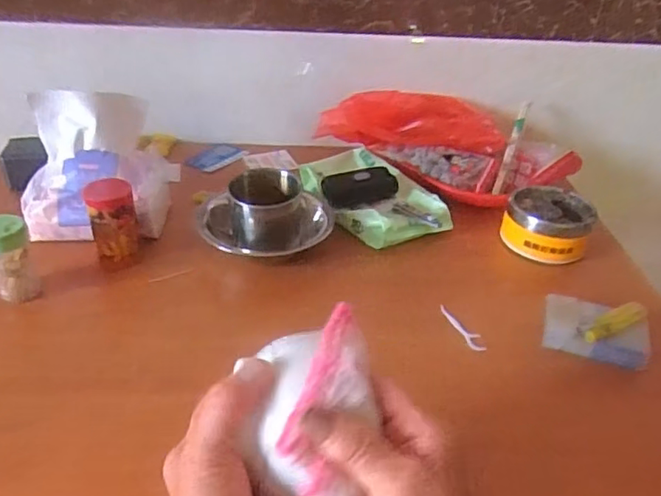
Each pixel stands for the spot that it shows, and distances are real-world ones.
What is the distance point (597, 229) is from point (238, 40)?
577 mm

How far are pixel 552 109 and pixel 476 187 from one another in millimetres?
269

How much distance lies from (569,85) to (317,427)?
2.549 ft

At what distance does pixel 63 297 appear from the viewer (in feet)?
1.95

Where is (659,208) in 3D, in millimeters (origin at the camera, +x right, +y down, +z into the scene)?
(597, -72, 1066)

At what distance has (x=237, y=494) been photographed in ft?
1.00

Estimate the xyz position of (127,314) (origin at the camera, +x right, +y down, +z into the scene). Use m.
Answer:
(-0.201, 0.066, 0.581)

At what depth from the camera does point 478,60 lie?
34.32 inches

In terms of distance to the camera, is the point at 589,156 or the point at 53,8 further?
the point at 589,156

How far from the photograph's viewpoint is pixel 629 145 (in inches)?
38.58

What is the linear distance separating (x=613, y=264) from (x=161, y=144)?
65.9 centimetres

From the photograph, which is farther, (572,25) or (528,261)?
(572,25)

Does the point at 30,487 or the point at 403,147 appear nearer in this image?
the point at 30,487

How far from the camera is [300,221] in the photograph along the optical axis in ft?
2.20

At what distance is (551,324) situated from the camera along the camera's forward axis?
1.919 ft

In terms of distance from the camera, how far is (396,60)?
872 millimetres

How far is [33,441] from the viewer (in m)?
0.45

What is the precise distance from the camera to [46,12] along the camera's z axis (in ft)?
2.66

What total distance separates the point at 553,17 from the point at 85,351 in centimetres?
73.8

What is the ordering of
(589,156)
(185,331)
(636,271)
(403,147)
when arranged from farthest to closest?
(589,156) → (403,147) → (636,271) → (185,331)

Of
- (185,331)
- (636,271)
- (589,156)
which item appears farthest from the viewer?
(589,156)

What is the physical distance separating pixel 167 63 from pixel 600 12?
63.9 centimetres

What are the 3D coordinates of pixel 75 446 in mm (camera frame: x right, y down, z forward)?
(-198, 154, 455)
